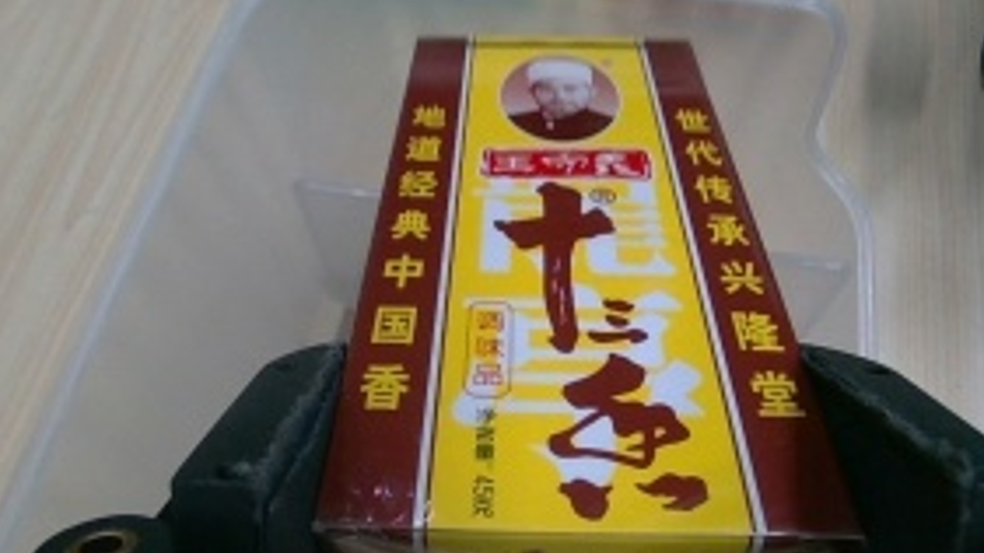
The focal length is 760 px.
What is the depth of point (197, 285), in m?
0.15
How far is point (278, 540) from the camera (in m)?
0.07
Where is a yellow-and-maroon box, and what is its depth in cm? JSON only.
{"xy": [583, 477], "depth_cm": 8.0}
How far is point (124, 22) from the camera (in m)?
0.28
